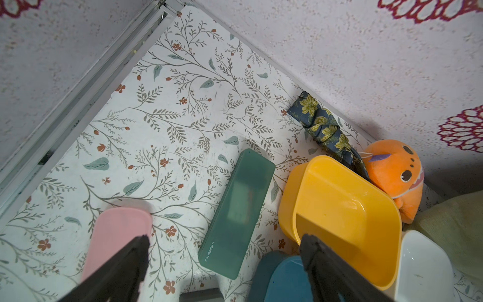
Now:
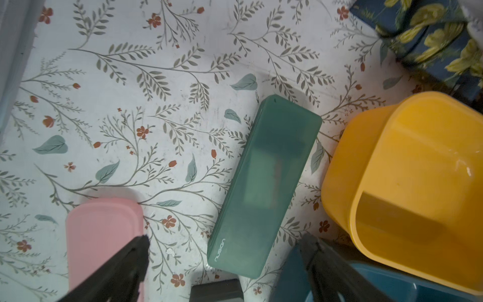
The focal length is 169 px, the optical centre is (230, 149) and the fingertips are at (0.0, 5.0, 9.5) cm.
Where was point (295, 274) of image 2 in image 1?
[263, 284]
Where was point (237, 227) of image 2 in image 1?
[222, 236]
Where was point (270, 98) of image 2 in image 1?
[246, 150]
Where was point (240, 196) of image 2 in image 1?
[225, 213]
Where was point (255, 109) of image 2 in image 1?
[236, 156]
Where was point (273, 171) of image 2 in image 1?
[247, 196]
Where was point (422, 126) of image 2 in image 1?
[328, 176]
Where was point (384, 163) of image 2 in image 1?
[313, 199]
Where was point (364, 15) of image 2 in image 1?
[294, 115]
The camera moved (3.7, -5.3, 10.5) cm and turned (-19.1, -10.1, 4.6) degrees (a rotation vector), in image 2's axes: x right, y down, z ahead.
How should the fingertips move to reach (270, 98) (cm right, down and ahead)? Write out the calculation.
Match in image 1: (246, 150)
Lens distortion: small, but non-square pixels can throw off triangulation
Estimated depth ~ 18.1 cm
Right of the camera ~ 4.3 cm
Down from the camera ~ -5.2 cm
From the fingertips = (right, down, depth) - fingertips = (4.3, -5.2, 18.1) - (0.0, 5.0, 9.5) = (4.3, -10.2, 8.6) cm
Would closing now pinch that exact spot? no
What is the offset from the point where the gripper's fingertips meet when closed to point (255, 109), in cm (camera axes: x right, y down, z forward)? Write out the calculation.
Match in image 1: (236, 156)
Lens distortion: small, but non-square pixels can throw off triangulation
Estimated depth ~ 20.3 cm
Right of the camera ~ 3.0 cm
Down from the camera ~ -4.5 cm
From the fingertips = (right, down, depth) - fingertips = (3.0, -4.5, 20.3) - (0.0, 5.0, 9.5) = (3.0, -9.5, 10.8) cm
Would closing now pinch that exact spot? no
